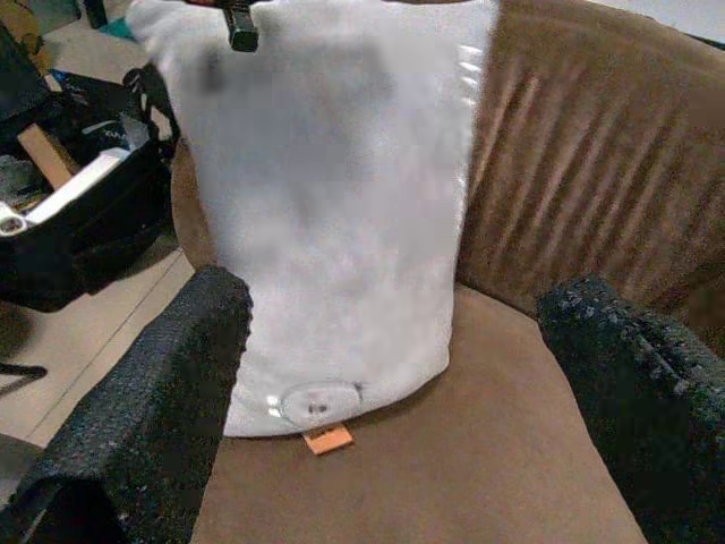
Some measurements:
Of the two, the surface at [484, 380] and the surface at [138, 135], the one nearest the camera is the surface at [484, 380].
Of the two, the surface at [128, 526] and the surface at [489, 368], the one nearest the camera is the surface at [128, 526].
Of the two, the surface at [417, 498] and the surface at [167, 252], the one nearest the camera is the surface at [417, 498].
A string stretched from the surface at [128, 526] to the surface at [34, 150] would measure 53.7 inches.
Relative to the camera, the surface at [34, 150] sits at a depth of 44.8 inches.
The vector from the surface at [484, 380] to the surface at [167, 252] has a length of 35.9 inches.
